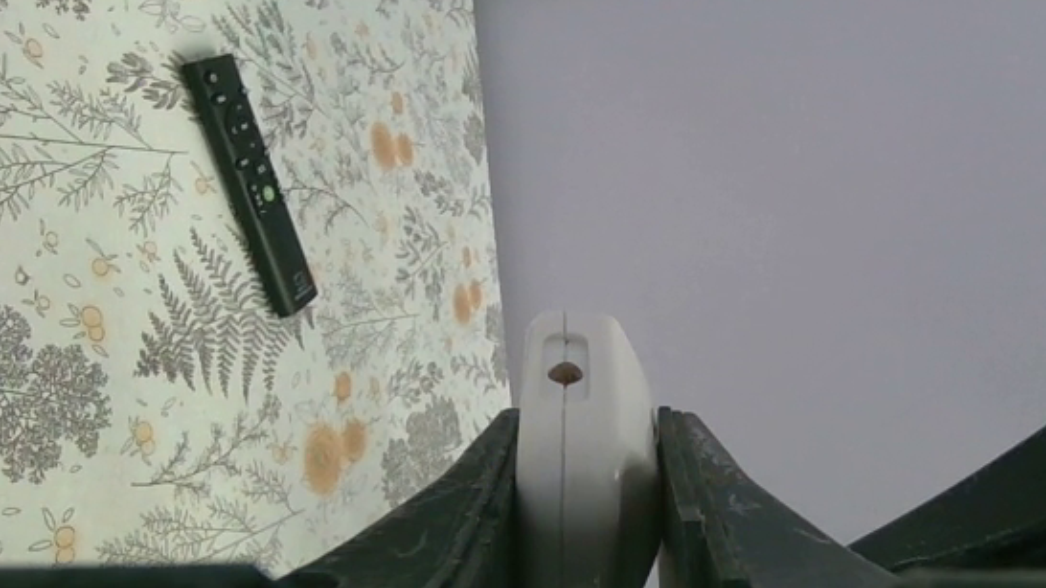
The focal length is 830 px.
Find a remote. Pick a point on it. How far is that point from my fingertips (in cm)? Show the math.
Where the fingertips would meet: at (604, 428), depth ≈ 14.9 cm
Remote: at (221, 100), depth ≈ 45.0 cm
Ahead = object depth − fingertip depth = 45.0 − 14.9 = 30.1 cm
Right of the fingertips ≈ -21.5 cm
Down from the fingertips ≈ -14.2 cm
Total distance = √(ahead² + right² + down²) = √(30.1² + (-21.5)² + (-14.2)²) = 39.6 cm
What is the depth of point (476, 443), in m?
0.122
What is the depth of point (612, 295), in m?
0.903
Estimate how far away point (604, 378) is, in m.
0.121
